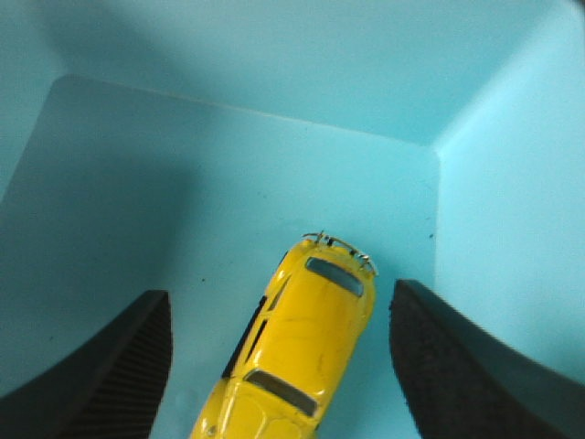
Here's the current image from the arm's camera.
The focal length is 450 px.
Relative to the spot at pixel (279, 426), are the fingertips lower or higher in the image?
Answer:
Higher.
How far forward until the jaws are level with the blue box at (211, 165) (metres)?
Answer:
0.13 m.
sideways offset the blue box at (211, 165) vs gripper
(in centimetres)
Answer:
4 cm left.
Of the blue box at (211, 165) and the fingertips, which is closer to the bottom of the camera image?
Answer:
The fingertips.
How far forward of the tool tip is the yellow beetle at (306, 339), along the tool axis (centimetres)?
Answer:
6 cm.
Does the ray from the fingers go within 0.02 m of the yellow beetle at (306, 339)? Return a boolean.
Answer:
False
